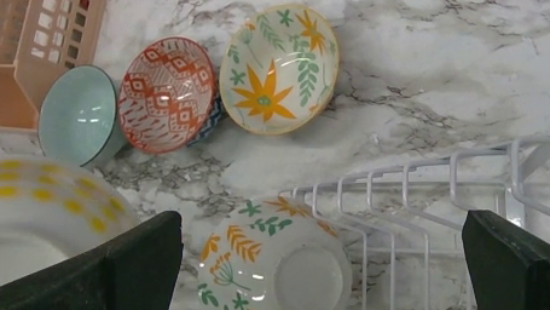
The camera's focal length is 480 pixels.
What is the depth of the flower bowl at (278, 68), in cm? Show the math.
Actual size ≈ 11.0 cm
Edge pixels: (253, 17), (306, 123)
Size in the image = √((306 - 253)² + (123 - 17)²) = 119 px
Distance from the camera = focal length · actual size / size in the image = 480 · 11.0 / 119 = 44.4 cm
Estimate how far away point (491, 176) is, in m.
0.40
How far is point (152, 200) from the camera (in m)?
0.52
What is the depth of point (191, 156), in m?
0.51
